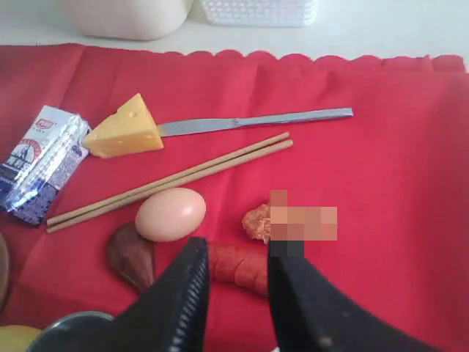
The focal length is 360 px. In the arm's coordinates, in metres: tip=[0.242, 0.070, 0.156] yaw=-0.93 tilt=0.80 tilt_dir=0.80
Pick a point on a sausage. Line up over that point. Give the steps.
Sausage: pixel (245, 265)
Where the gripper would land: (266, 301)
Error right in the image ≈ -0.013 m
Error up in the image ≈ 0.022 m
Image right, in the arm's axes = (cos(yaw), sin(yaw)) = (cos(-0.93), sin(-0.93)) = (0.598, -0.802)
Image up, in the arm's axes = (-sin(yaw), cos(yaw)) = (0.802, 0.598)
Move = error right × image right + error up × image up = -0.013 × (0.598, -0.802) + 0.022 × (0.802, 0.598) = (0.010, 0.024) m
New position = tip + move = (0.242, 0.070) + (0.010, 0.024) = (0.252, 0.094) m
Length of the move = √(0.010² + 0.024²) = 0.026 m
Lined up before the move (within 0.02 m)? 0.026 ≥ 0.02, so no
